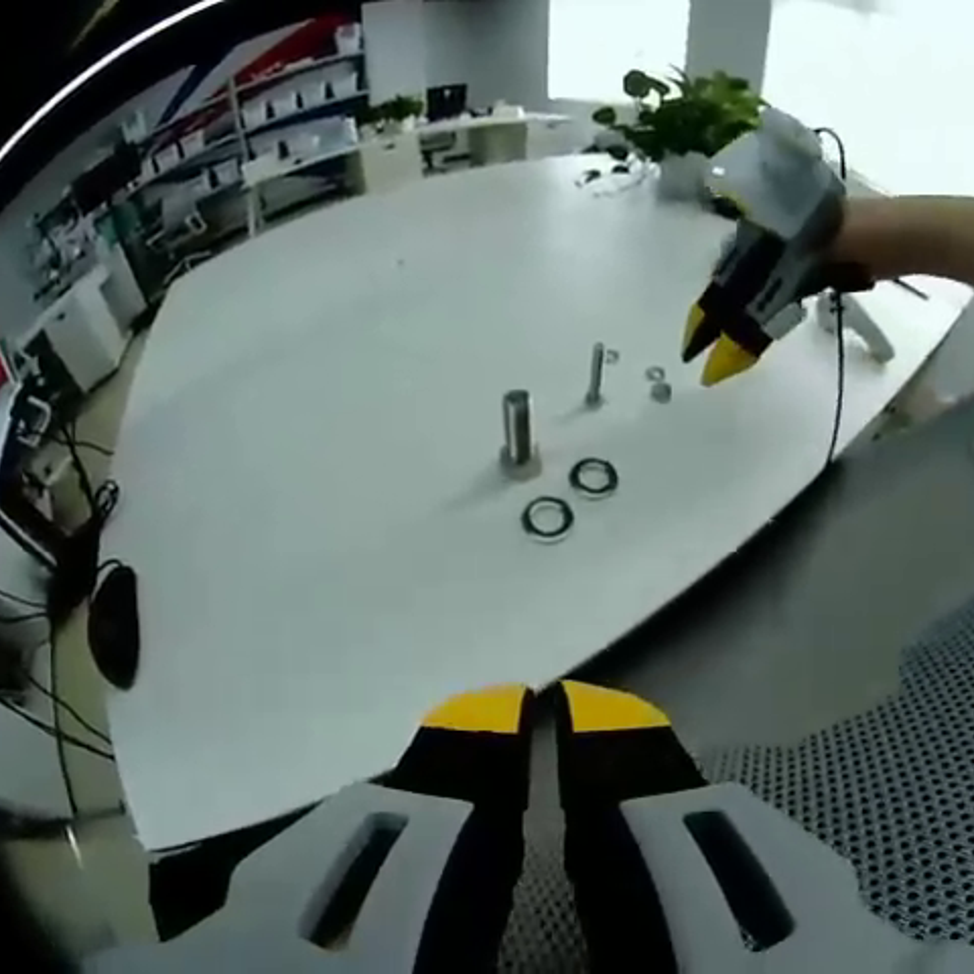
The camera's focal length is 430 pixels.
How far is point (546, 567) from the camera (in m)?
0.279
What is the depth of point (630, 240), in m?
0.595
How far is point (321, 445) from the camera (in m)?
0.347
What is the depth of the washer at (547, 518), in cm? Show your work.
Real size ≈ 3.4 cm
Opposite edges: (525, 507), (569, 529)
Size in the image = √((569 − 525)² + (529 − 507)²) = 49 px
Depth = focal length × real size ÷ size in the image = 430 × 3.4 ÷ 49 = 29.8 cm
